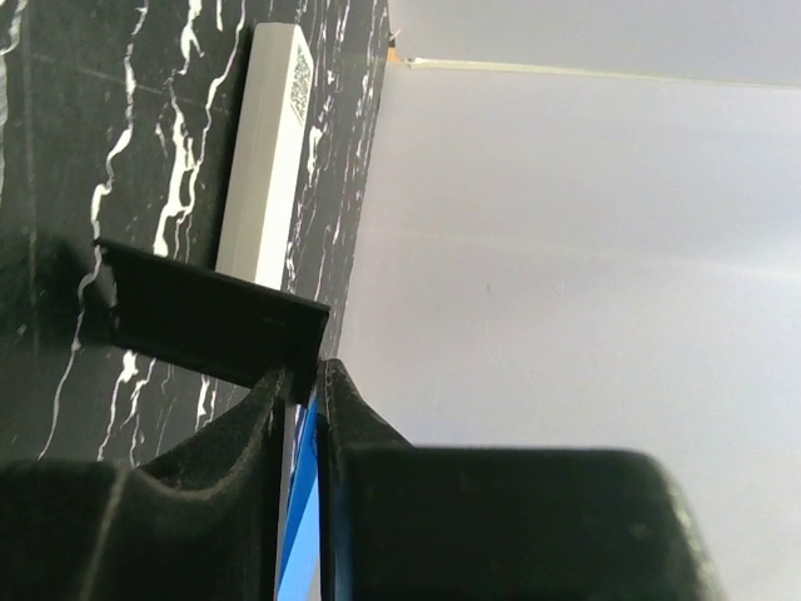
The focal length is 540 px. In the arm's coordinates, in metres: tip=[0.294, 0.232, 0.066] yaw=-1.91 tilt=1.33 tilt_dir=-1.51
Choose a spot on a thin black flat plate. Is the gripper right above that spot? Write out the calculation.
Thin black flat plate: pixel (213, 319)
Where the gripper would land: (186, 353)
Gap right in the image ≈ -0.005 m, after correcting for the viewing angle (in raw pixels, the point is right of the landing spot)
Gap up in the image ≈ 0.014 m
Image right, in the arm's axes = (cos(yaw), sin(yaw)) = (cos(-1.91), sin(-1.91)) = (-0.333, -0.943)
Image up, in the arm's axes = (-sin(yaw), cos(yaw)) = (0.943, -0.333)
Move = gap right × image right + gap up × image up = -0.005 × (-0.333, -0.943) + 0.014 × (0.943, -0.333) = (0.015, 0.000) m
Target = tip + move = (0.294, 0.232) + (0.015, 0.000) = (0.309, 0.232) m
Length of the move = √(0.015² + 0.000²) = 0.015 m
Lined up (within 0.02 m)? 0.015 < 0.02, so yes
